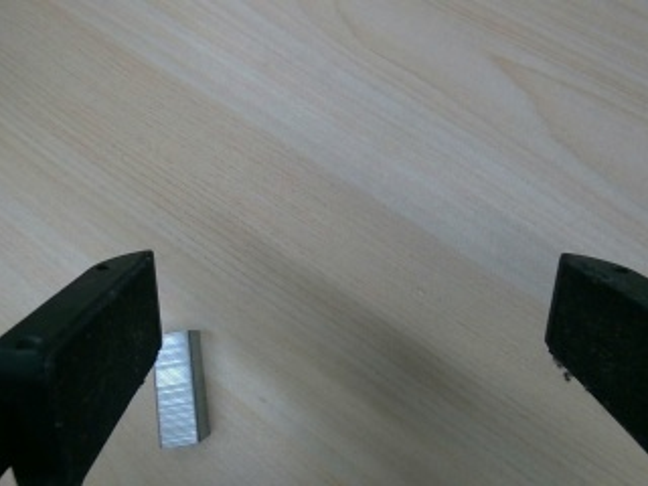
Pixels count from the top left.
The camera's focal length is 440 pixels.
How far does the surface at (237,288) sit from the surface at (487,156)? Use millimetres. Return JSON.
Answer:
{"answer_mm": 97}
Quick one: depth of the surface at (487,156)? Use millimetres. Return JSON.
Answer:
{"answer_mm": 154}
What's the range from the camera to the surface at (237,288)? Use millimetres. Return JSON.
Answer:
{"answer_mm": 150}
